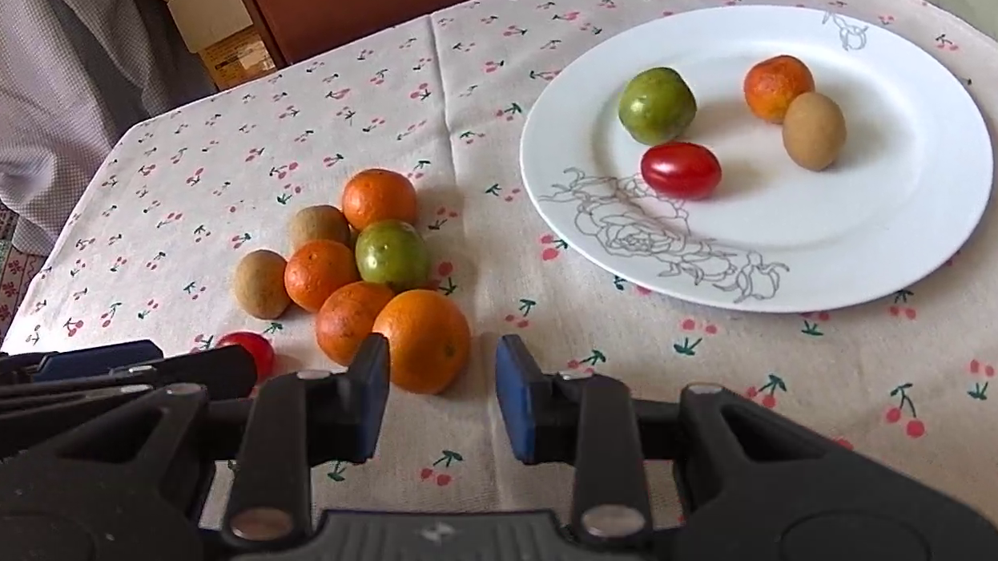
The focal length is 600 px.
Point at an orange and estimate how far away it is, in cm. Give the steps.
Position in the image: (428, 332)
Opposite edges: (407, 291), (443, 390)
Size in the image = √((443 − 407)² + (390 − 291)²) = 105 px
Physical size ≈ 3.2 cm
Depth = focal length × physical size ÷ size in the image = 600 × 3.2 ÷ 105 = 18.3 cm
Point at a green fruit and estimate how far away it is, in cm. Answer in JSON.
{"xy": [655, 108], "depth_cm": 22.0}
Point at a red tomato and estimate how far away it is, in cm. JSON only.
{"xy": [678, 170], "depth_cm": 20.1}
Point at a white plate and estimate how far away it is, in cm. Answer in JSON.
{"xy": [785, 238], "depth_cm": 17.7}
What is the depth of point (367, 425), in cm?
9.9
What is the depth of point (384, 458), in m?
0.173
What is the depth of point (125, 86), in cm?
57.5
